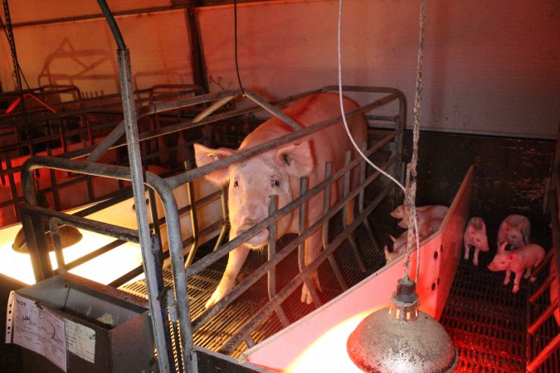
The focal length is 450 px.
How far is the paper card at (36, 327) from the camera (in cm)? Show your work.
Edges: (12, 290), (64, 372)
True size: about 38.9 cm
Apparent size = sqrt((64 - 12)^2 + (372 - 290)^2) = 97 px
Depth = focal length * true size / apparent size = 450 * 38.9 / 97 = 180.5 cm
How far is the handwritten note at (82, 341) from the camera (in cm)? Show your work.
Edges: (65, 319), (93, 363)
True size: about 19.0 cm
Apparent size = sqrt((93 - 65)^2 + (363 - 319)^2) = 52 px
Depth = focal length * true size / apparent size = 450 * 19.0 / 52 = 164.4 cm
